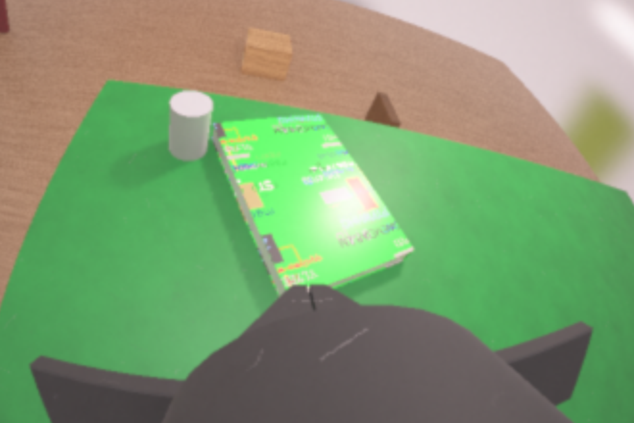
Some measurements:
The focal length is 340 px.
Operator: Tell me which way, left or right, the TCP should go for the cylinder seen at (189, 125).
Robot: Going by the photo, left.
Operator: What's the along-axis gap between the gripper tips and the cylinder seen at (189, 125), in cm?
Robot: The cylinder seen at (189, 125): 20.6cm.
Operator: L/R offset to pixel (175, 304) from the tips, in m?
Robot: Approximately 0.097m to the left.
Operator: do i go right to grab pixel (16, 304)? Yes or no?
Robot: No.
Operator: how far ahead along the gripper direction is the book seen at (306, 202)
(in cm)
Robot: Approximately 21.0cm.
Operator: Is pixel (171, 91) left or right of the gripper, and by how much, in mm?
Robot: Approximately 161mm to the left.
